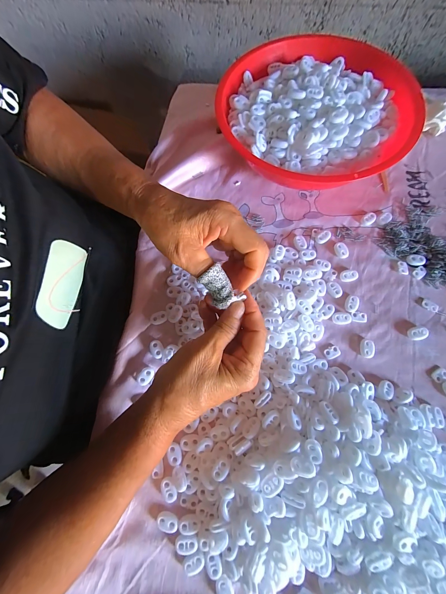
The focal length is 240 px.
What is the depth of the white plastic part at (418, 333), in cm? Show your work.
Opposite edges: (407, 333), (428, 333)
Real span ≈ 2.6 cm
Apparent span = 428 − 407 = 21 px
Depth = focal length × real span / apparent span = 240 × 2.6 / 21 = 29.7 cm
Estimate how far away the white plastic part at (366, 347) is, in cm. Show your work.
Opposite edges: (367, 339), (367, 358)
Real span ≈ 2.3 cm
Apparent span = 358 − 339 = 19 px
Depth = focal length × real span / apparent span = 240 × 2.3 / 19 = 29.1 cm
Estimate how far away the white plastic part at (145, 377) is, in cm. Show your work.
Opposite edges: (153, 368), (139, 384)
Real span ≈ 2.5 cm
Apparent span = √((153 − 139)² + (384 − 368)²) = 21 px
Depth = focal length × real span / apparent span = 240 × 2.5 / 21 = 28.6 cm
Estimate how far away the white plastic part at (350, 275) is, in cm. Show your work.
Opposite edges: (339, 275), (358, 275)
Real span ≈ 2.5 cm
Apparent span = 358 − 339 = 19 px
Depth = focal length × real span / apparent span = 240 × 2.5 / 19 = 31.6 cm
